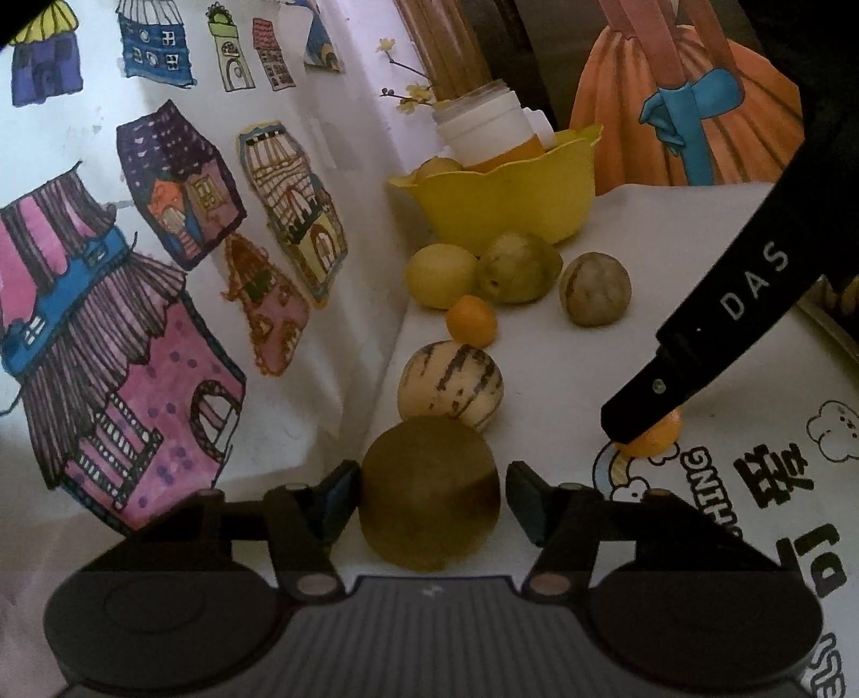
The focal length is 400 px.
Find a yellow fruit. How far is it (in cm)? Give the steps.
Location: (441, 275)
Endpoints: (441, 243), (441, 310)
Size in the image = 310 - 243 = 67 px
Physical size ≈ 5.4 cm
Depth = focal length · physical size / size in the image = 400 · 5.4 / 67 = 32.2 cm
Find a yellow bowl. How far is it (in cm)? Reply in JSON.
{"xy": [505, 199], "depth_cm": 29.8}
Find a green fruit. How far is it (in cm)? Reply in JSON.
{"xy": [518, 267], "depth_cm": 26.6}
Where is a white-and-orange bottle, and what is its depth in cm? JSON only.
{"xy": [483, 135], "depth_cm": 30.1}
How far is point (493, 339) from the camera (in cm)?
26.5
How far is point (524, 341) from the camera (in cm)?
25.6
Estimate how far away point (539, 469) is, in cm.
17.4
